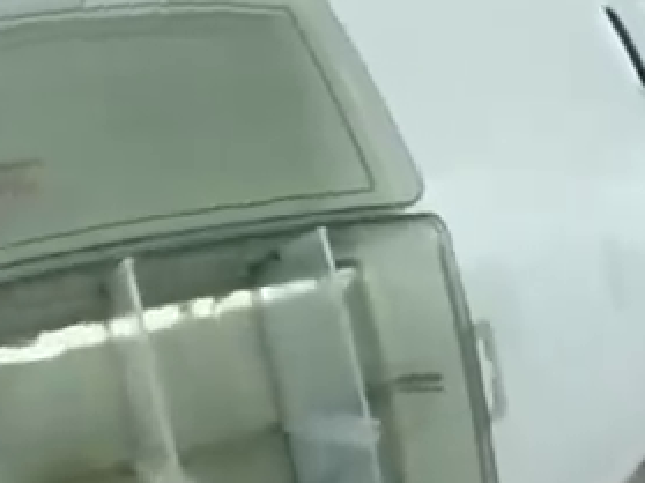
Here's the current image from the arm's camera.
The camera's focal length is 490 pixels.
<question>What is the distance between the camera and the spot at (220, 400)?</question>
<answer>157 mm</answer>
<question>Distance of the spot at (366, 91) from camera < 400 mm?</question>
<answer>yes</answer>
<question>What distance is the spot at (468, 98) from the camera at?</question>
<answer>273 mm</answer>
